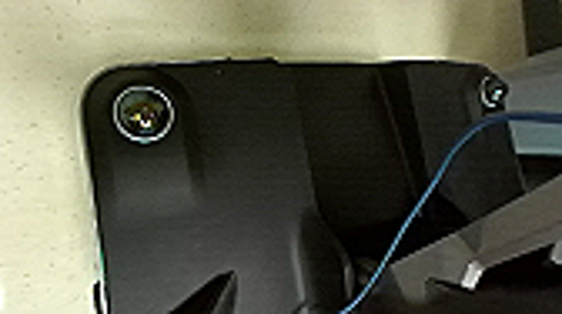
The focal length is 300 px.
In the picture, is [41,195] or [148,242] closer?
[148,242]

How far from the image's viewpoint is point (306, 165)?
0.36 m

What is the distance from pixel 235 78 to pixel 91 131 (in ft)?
0.50

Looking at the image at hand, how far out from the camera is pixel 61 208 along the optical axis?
1.651ft

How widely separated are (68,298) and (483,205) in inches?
27.26

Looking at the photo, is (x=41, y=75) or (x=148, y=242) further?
(x=41, y=75)

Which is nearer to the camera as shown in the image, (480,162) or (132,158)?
(132,158)

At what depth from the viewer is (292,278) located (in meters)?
0.33

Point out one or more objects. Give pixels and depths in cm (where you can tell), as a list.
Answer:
- pale speckled floor (41,168): 49.6 cm
- blue cable (426,198)

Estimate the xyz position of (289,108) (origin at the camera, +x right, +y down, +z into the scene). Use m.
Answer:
(0.010, -0.057, 0.359)

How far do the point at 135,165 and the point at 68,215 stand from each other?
31.2cm

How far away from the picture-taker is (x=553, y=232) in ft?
0.67

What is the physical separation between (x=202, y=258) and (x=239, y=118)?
154mm

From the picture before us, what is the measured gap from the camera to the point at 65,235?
0.50m

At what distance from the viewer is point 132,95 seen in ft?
0.95

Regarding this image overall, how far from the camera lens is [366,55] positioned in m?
0.78

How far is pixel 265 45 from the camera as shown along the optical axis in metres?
0.67

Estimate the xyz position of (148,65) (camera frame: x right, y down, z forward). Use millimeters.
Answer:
(-135, -94, 311)
